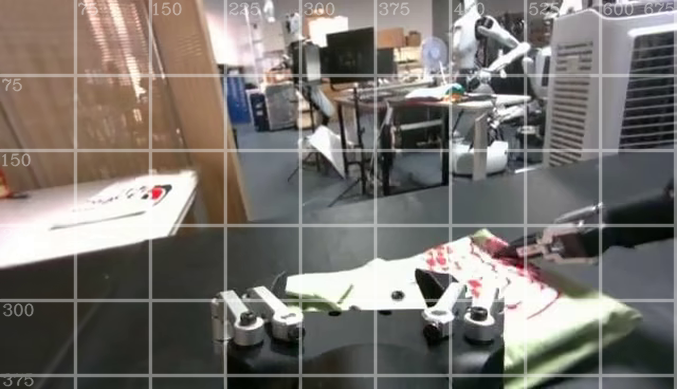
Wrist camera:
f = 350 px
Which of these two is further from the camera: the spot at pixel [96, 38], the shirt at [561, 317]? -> the spot at pixel [96, 38]
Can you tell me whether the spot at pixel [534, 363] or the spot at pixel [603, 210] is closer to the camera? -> the spot at pixel [534, 363]
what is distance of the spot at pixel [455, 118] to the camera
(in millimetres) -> 3545 mm
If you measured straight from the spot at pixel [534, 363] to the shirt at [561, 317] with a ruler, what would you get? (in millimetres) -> 47 mm
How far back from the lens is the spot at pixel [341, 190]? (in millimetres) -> 3038 mm
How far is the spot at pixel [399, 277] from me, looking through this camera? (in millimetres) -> 381 mm
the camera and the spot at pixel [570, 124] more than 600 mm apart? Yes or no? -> yes
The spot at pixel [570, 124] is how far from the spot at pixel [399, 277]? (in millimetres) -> 1425 mm
